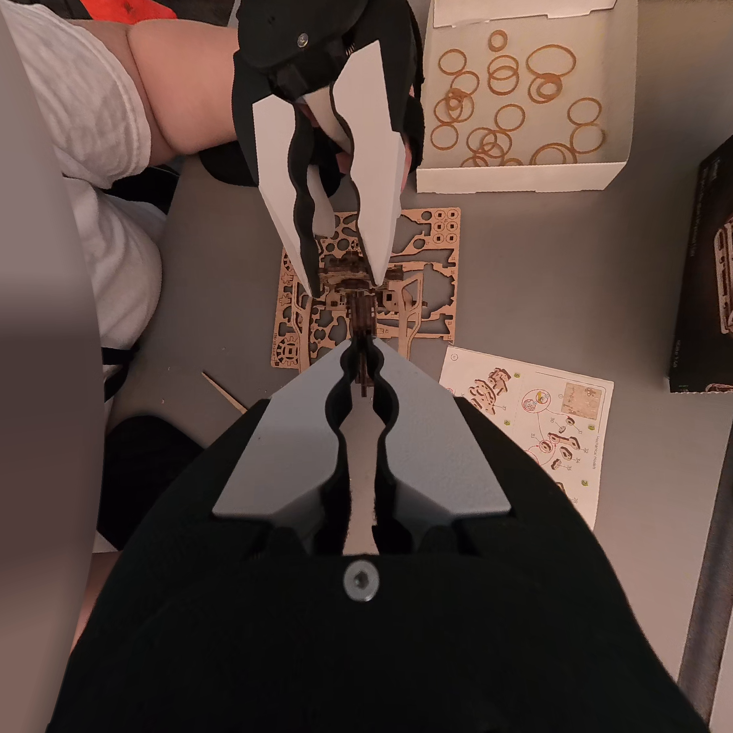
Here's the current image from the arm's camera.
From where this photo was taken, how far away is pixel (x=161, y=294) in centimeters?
35
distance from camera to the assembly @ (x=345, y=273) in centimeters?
16
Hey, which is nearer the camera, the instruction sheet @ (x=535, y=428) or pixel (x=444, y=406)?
pixel (x=444, y=406)
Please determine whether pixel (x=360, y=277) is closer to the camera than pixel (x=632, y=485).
Yes.
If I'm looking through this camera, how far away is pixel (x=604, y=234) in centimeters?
27
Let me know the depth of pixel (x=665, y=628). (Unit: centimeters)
24
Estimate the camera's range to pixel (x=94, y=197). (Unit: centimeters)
27
